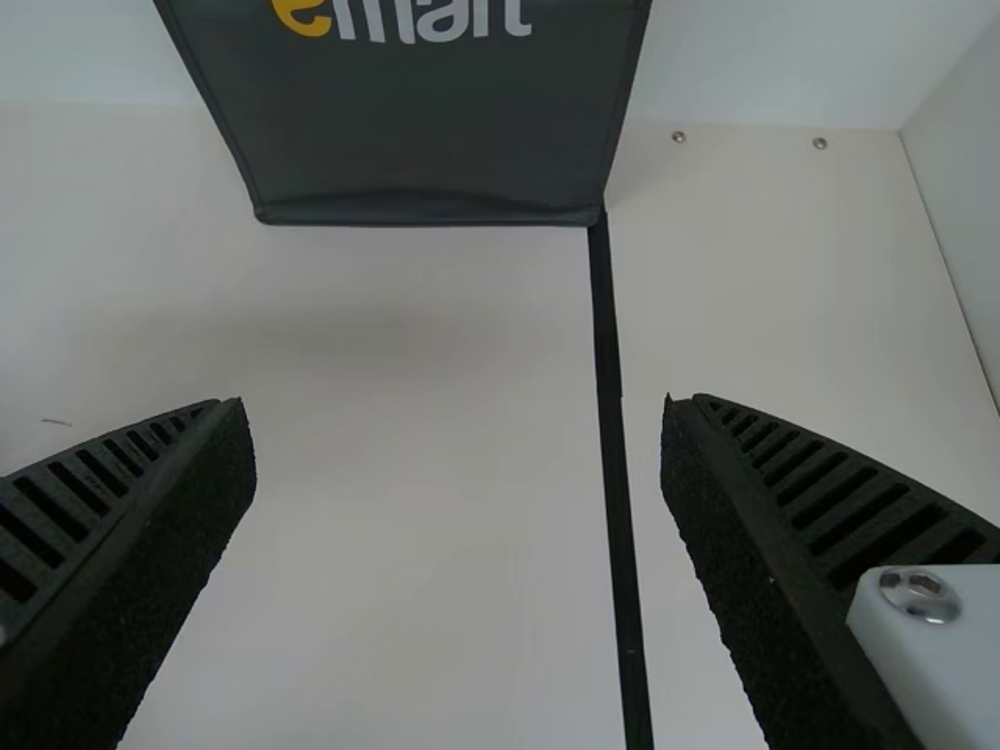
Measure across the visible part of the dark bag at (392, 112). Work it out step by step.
True size ≈ 28.8 cm
Edges: (211, 112), (624, 112)
Size in pixels = 624 - 211 = 413 px
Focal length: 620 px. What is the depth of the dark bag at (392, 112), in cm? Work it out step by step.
Distance from the camera = focal length * true size / size in pixels = 620 * 28.8 / 413 = 43.2 cm
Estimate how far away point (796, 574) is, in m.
0.07
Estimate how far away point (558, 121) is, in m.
0.43
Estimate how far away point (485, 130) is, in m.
0.43
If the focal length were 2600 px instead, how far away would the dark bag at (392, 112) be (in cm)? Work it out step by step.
Distance from the camera = focal length * true size / size in pixels = 2600 * 28.8 / 413 = 181.3 cm
